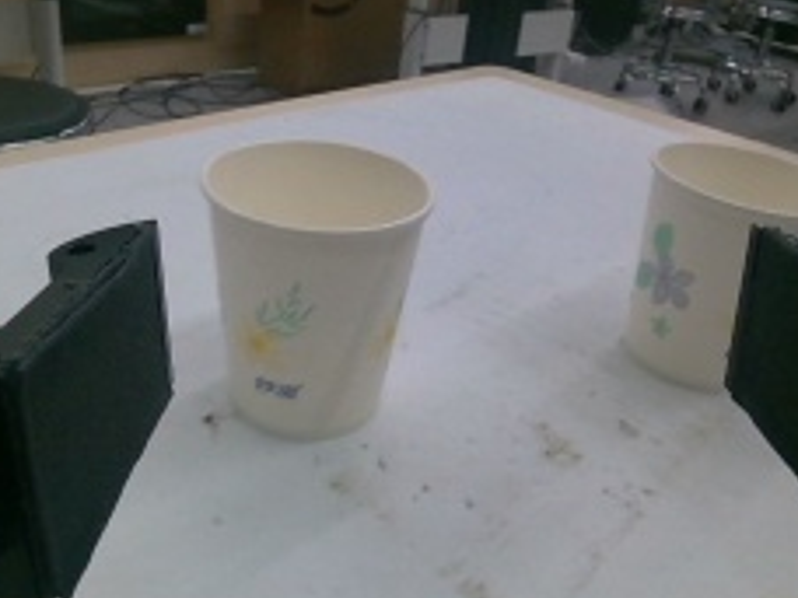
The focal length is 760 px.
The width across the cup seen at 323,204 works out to 56 mm.
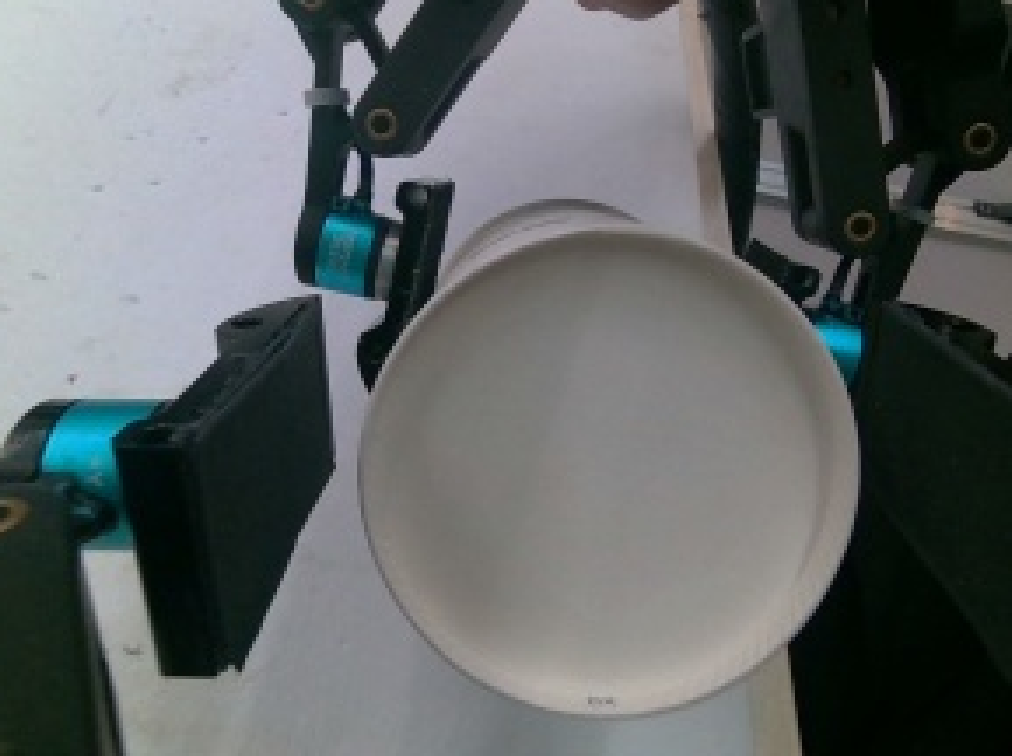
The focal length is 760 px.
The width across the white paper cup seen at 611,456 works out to 53 mm.
